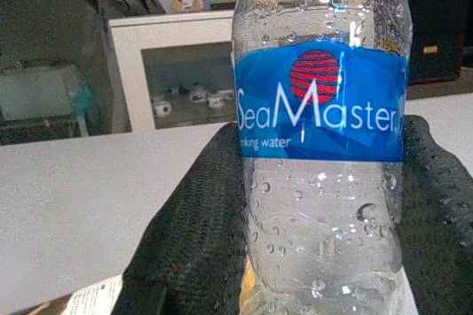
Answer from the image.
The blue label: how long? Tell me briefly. Around 1.6 inches long.
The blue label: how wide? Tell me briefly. 1.0 inches wide.
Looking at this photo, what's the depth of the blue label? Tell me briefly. Estimated at 3.0 inches.
